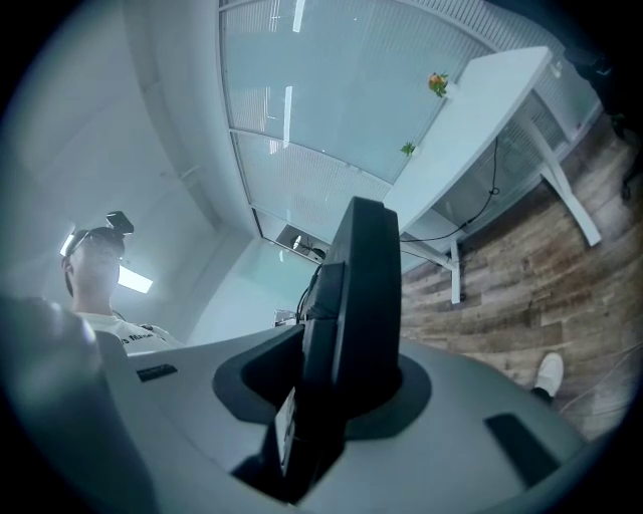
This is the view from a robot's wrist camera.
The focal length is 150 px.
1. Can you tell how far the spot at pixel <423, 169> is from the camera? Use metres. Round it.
about 0.53 metres
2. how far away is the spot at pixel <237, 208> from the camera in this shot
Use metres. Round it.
about 2.28 metres
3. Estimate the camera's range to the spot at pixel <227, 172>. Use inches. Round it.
about 64 inches
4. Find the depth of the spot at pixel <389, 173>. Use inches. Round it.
about 37 inches
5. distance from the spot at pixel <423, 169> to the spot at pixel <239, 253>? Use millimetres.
about 3006 millimetres
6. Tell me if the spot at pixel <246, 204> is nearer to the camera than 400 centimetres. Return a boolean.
true
